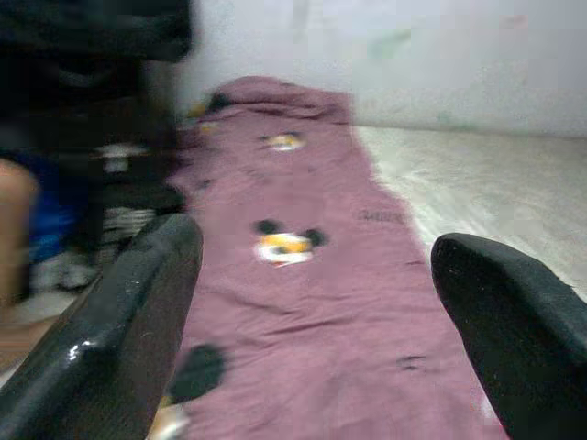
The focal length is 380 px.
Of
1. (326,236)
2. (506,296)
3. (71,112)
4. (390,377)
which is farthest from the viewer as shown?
(71,112)

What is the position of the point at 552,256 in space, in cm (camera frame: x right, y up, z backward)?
(52.2, -7.7, -75.0)

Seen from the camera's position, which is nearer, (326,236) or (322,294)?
(322,294)

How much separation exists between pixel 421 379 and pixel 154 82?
0.876m

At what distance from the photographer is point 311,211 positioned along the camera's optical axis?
2.554 feet

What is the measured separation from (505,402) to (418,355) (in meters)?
0.461

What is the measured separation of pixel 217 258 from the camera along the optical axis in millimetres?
638

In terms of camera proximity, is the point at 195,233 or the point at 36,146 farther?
the point at 36,146

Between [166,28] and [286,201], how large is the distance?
45.9 cm

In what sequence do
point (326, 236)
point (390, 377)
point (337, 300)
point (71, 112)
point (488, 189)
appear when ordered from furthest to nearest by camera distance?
point (488, 189) > point (71, 112) > point (326, 236) > point (337, 300) > point (390, 377)

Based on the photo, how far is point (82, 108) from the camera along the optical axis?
33.85 inches

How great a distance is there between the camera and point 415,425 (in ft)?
1.179

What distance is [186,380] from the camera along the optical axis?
1.477ft

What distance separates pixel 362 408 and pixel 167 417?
0.221 m

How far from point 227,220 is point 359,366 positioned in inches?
15.00

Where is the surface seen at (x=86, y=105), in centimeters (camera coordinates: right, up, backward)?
(-48.1, 26.0, -85.8)

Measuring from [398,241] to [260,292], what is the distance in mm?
302

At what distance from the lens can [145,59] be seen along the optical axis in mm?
824

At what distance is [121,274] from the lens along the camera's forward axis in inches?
2.67

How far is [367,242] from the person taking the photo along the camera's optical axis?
27.88 inches

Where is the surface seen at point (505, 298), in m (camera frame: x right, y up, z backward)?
(0.040, -0.015, -0.071)

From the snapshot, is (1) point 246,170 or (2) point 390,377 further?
(1) point 246,170

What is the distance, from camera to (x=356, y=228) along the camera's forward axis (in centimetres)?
74.2
